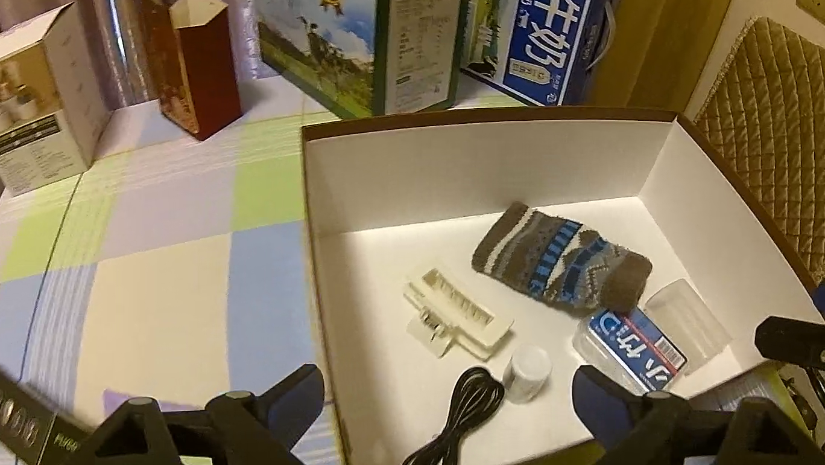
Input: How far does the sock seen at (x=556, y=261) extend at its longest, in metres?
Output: 0.138 m.
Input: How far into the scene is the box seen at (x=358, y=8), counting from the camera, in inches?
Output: 14.4 in.
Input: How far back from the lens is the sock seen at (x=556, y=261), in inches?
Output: 14.1 in.
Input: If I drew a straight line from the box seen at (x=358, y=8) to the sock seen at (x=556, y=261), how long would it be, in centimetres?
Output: 29.2 cm.
